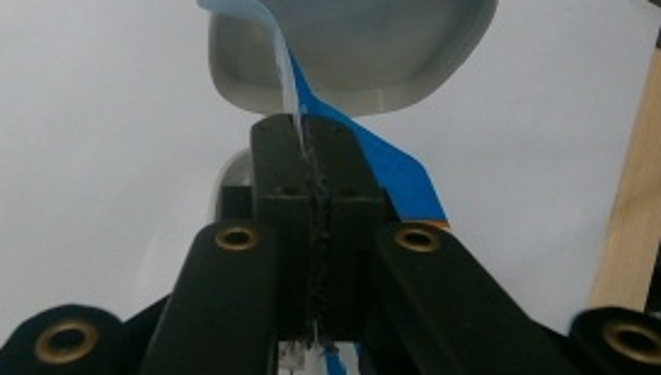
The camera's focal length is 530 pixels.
Q1. The white tub at (354,10) and the spot at pixel (625,189): which is further from the camera? Tell me briefly.
A1. Farther: the spot at pixel (625,189)

Q2. The spot at pixel (412,315) — depth? Tell me briefly.
A2. 68 mm from the camera.

Q3. What's the z-distance of the spot at pixel (512,56) from the camera? Tell me briefly.
A3. Looks like 344 mm.

Q4. How far does the spot at pixel (512,56) sit from the spot at pixel (625,189)? Tell me briefly.
A4. 104 mm

Q5. What's the depth of the spot at pixel (424,10) in this frame? Tell me briefly.
A5. Looks like 146 mm.

Q6. The spot at pixel (608,335) or the spot at pixel (582,272): which one is nearer the camera? Tell me briefly.
A6. Going with the spot at pixel (608,335).

Q7. Distance from the white tub at (354,10) to the spot at pixel (582,272)? Tell me briefly.
A7. approx 233 mm

Q8. Measure the spot at pixel (412,315) to the spot at pixel (608,335), straight line. Tell me briefly.
A8. Looks like 23 mm.

